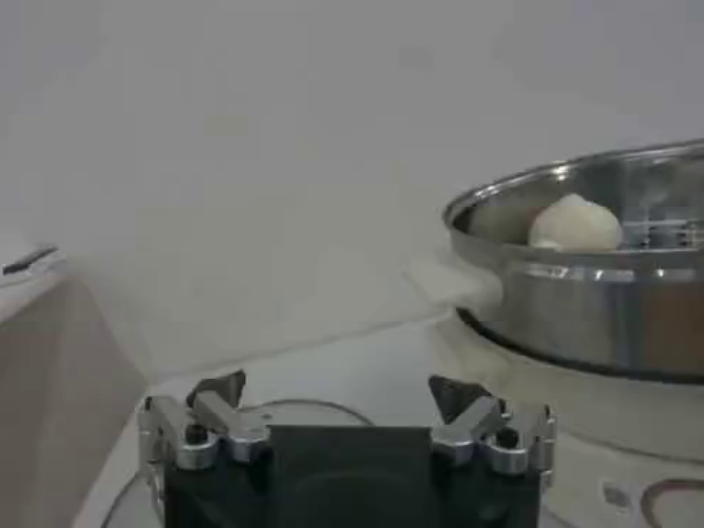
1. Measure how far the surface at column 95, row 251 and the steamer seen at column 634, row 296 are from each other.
About 647 millimeters.
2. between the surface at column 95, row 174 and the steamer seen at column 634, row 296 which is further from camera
That's the surface at column 95, row 174.
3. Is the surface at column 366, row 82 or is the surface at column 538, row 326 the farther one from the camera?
The surface at column 366, row 82 is the farther one.
